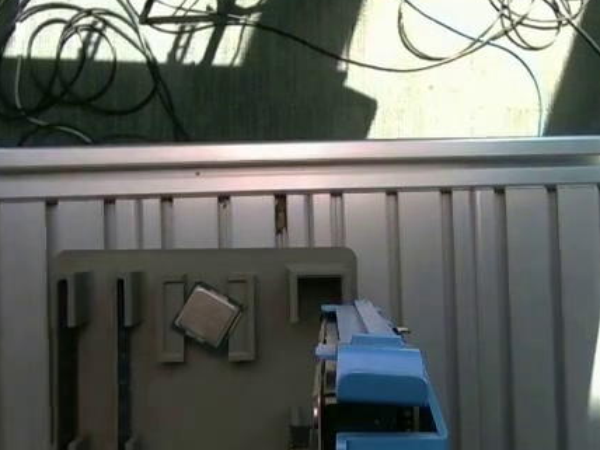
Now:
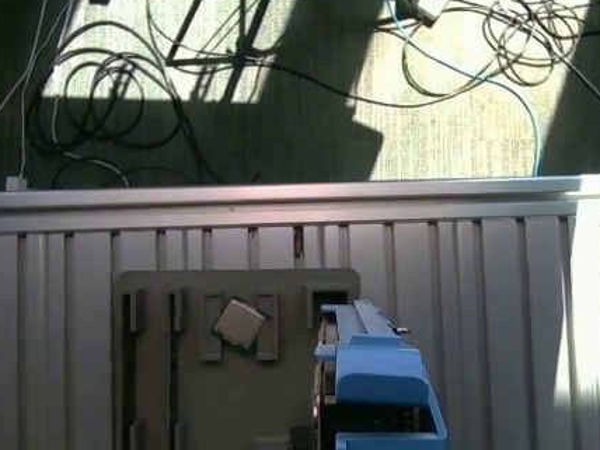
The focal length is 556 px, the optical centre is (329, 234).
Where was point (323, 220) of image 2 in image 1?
[311, 188]
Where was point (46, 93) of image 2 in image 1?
[8, 52]
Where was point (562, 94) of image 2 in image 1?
[569, 59]
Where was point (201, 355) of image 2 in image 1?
[158, 355]
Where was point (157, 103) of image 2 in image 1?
[131, 64]
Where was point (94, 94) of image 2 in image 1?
[61, 54]
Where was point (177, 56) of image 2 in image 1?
[152, 13]
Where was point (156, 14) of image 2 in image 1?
out of view
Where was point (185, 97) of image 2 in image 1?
[162, 59]
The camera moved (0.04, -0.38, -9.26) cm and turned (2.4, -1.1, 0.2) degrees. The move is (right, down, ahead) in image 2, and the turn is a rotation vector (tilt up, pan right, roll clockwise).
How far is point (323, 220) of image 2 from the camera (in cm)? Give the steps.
Same point in image 1: (311, 188)
Lens distortion: small
With the camera's turn undone = (311, 188) rotated by (-2.4, 1.1, -0.2) degrees = (322, 211)
Parallax in y = 211 - 220 = -9 px, too small to triangulate
Depth ≈ 49.0 cm
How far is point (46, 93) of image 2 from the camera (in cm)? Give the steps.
Same point in image 1: (8, 52)
Lens distortion: small
With the camera's turn undone = (8, 52) rotated by (-2.4, 1.1, -0.2) degrees = (25, 80)
Parallax in x = 25 - 46 = -21 px
Pixels from centre = 25 - 329 = -304 px
Depth = (focal length * move right - pixels from centre * move ahead) / parallax = (556 * 0.04 - (-304) * (-9.26)) / (-21) = (22.24 - 2815.04) / (-21) = -2792.8 / (-21) = 133.0 cm
